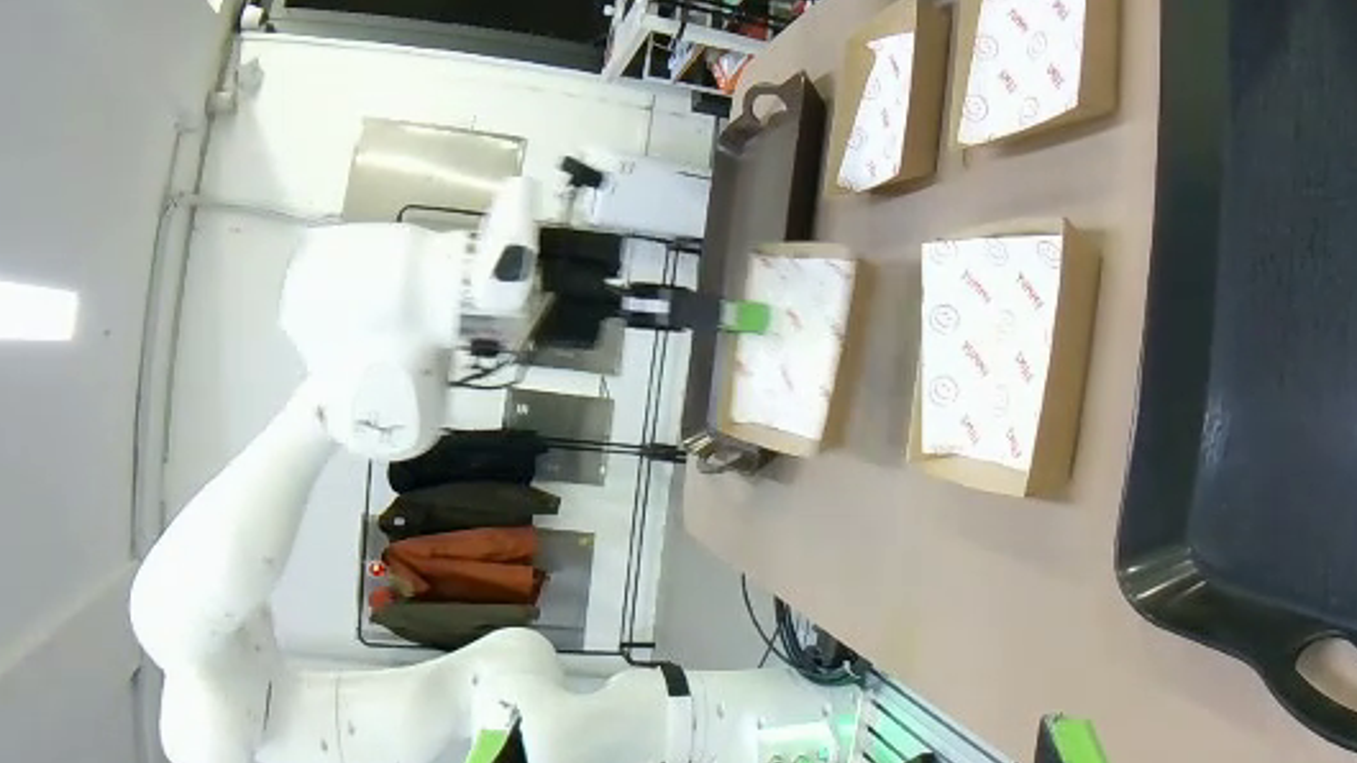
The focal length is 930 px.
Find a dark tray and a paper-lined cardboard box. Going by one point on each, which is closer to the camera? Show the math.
Dark tray: pixel (1353, 469), depth ≈ 29.5 cm
Paper-lined cardboard box: pixel (1051, 336), depth ≈ 45.6 cm
Depths: 29.5 < 45.6
Closer to the camera: dark tray
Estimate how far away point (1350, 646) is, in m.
0.29
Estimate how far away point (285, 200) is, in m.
3.75
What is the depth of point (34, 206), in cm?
207.4
